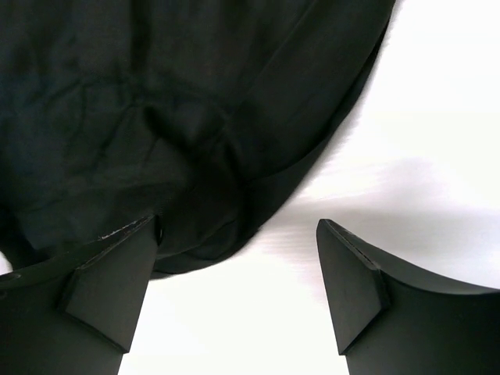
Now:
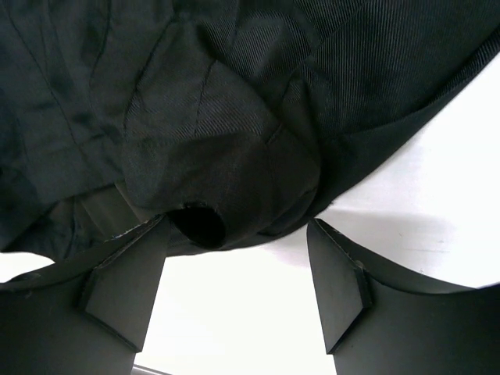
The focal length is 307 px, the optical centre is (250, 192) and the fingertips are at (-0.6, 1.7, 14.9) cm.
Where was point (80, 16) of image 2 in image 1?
[61, 111]
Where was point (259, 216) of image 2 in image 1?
[185, 241]
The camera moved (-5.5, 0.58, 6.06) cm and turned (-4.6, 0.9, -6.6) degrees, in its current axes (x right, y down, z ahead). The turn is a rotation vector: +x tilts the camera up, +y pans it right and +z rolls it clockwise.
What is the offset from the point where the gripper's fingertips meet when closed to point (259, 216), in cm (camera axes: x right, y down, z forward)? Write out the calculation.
Same point in image 1: (185, 241)
Lens distortion: small
Corrected for the turn = (185, 241) rotated by (4.6, -0.9, 6.6) degrees = (177, 208)
Parallax in x = 177 - 259 = -82 px
Pixels from centre = 177 - 250 = -73 px
Depth = (focal length * move right - pixels from centre * move ahead) / parallax = (307 * (-5.5) - (-73) * 6.06) / (-82) = (-1688.5 - (-442.38)) / (-82) = -1246.12 / (-82) = 15.2 cm
Right of the camera = (x - centre x) * depth / focal length = (259 - 250) * 15.2 / 307 = 0.4 cm
Down from the camera = (y - centre y) * depth / focal length = (216 - 192) * 15.2 / 307 = 1.2 cm
Offset = (right, down, depth) - fingertips = (0.4, 1.2, 15.2) - (-0.6, 1.7, 14.9) = (1.0, -0.5, 0.3) cm
Would closing now pinch that exact spot? maybe
